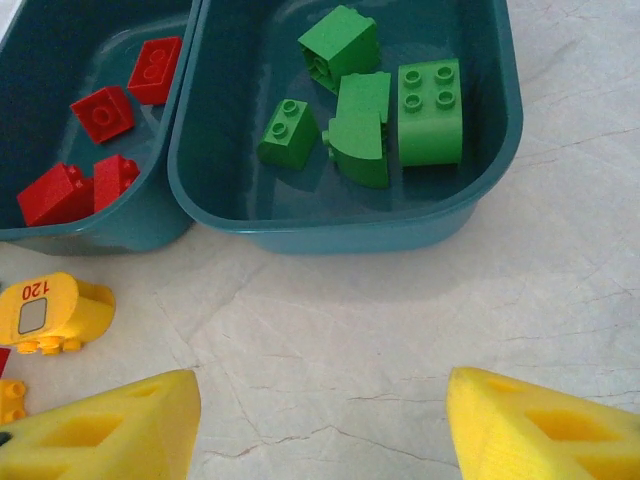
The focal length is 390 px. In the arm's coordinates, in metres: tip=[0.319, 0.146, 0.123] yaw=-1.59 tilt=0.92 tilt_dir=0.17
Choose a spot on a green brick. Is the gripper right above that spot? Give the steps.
Green brick: pixel (430, 97)
Where the gripper would land: (377, 406)
Offset right in the image ≈ 0.043 m
Offset up in the image ≈ 0.144 m
Image right, in the arm's axes = (cos(yaw), sin(yaw)) = (cos(-1.59), sin(-1.59)) = (-0.019, -1.000)
Image up, in the arm's axes = (-sin(yaw), cos(yaw)) = (1.000, -0.019)
Move = offset right · image right + offset up · image up = 0.043 · (-0.019, -1.000) + 0.144 · (1.000, -0.019) = (0.143, -0.046) m
Goal = tip + move = (0.319, 0.146) + (0.143, -0.046) = (0.462, 0.100) m
Length of the move = √(0.143² + (-0.046)²) = 0.150 m
Lined up (within 0.02 m)? 0.150 ≥ 0.02, so no
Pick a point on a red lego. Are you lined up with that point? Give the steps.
Red lego: pixel (152, 77)
Where the gripper would land: (377, 406)
Offset right in the image ≈ -0.146 m
Offset up in the image ≈ 0.226 m
Image right, in the arm's axes = (cos(yaw), sin(yaw)) = (cos(-1.59), sin(-1.59)) = (-0.019, -1.000)
Image up, in the arm's axes = (-sin(yaw), cos(yaw)) = (1.000, -0.019)
Move = offset right · image right + offset up · image up = -0.146 · (-0.019, -1.000) + 0.226 · (1.000, -0.019) = (0.229, 0.142) m
Goal = tip + move = (0.319, 0.146) + (0.229, 0.142) = (0.548, 0.288) m
Length of the move = √(0.229² + 0.142²) = 0.269 m
Lined up (within 0.02 m)? 0.269 ≥ 0.02, so no
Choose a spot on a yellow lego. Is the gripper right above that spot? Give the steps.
Yellow lego: pixel (56, 312)
Where the gripper would land: (377, 406)
Offset right in the image ≈ -0.176 m
Offset up in the image ≈ 0.051 m
Image right, in the arm's axes = (cos(yaw), sin(yaw)) = (cos(-1.59), sin(-1.59)) = (-0.019, -1.000)
Image up, in the arm's axes = (-sin(yaw), cos(yaw)) = (1.000, -0.019)
Move = offset right · image right + offset up · image up = -0.176 · (-0.019, -1.000) + 0.051 · (1.000, -0.019) = (0.054, 0.175) m
Goal = tip + move = (0.319, 0.146) + (0.054, 0.175) = (0.373, 0.321) m
Length of the move = √(0.054² + 0.175²) = 0.183 m
Lined up (within 0.02 m)? 0.183 ≥ 0.02, so no
